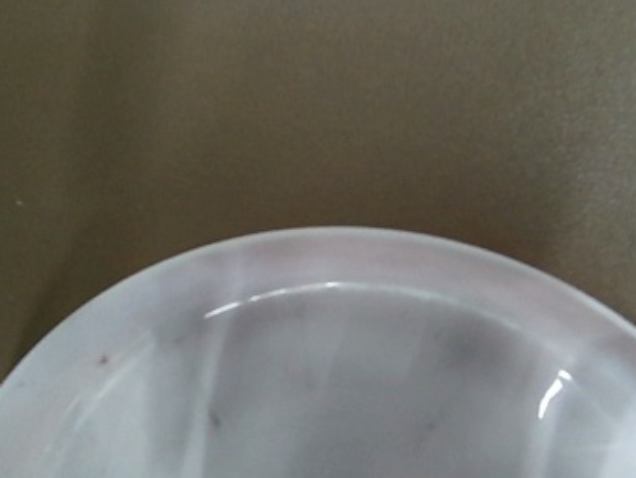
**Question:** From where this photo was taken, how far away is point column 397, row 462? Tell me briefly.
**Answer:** Approximately 0.155 metres.

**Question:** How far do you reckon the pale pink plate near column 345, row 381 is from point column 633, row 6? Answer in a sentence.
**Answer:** I'd say 0.097 metres.

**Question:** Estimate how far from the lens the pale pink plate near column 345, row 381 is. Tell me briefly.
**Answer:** Approximately 0.156 metres.

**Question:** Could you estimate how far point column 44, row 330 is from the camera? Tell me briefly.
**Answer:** Depth: 0.172 metres.

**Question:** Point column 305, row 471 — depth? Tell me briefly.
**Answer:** 0.159 metres from the camera.

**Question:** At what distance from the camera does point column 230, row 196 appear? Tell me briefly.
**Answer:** Roughly 0.162 metres.

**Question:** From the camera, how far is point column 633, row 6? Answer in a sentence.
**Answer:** The camera is 0.145 metres from point column 633, row 6.

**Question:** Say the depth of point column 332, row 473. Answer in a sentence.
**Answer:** It's roughly 0.158 metres from the lens.

